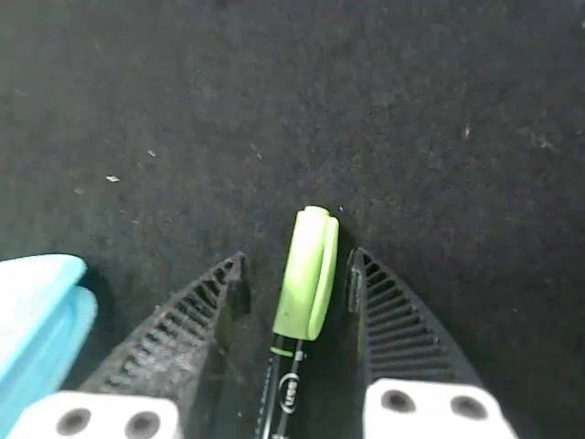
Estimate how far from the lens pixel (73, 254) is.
approximately 0.184m

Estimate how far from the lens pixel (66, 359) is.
approximately 0.149m

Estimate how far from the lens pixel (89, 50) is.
approximately 0.217m

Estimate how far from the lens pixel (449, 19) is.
approximately 0.148m

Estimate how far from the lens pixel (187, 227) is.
approximately 0.166m

